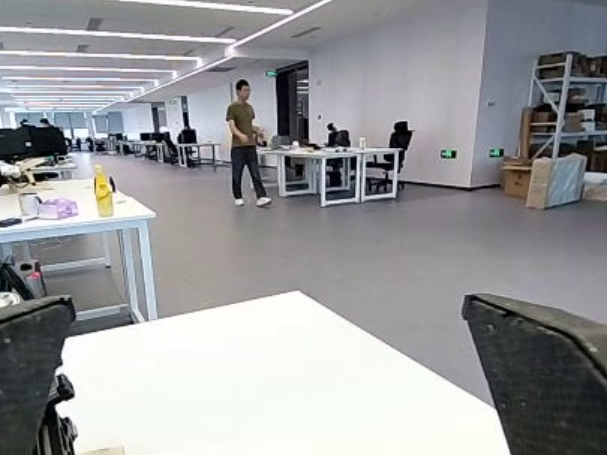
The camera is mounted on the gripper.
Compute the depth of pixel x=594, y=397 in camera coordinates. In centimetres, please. Estimated at 6.3 centimetres.
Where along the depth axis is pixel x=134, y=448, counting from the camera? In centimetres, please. It's roughly 46.5 centimetres from the lens.
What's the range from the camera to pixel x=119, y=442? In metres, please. Estimated at 0.475 metres.
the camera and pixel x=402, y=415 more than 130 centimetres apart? no
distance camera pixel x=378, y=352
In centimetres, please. Somewhere near 68.2 centimetres.
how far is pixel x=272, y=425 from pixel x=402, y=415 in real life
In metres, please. 0.155 metres
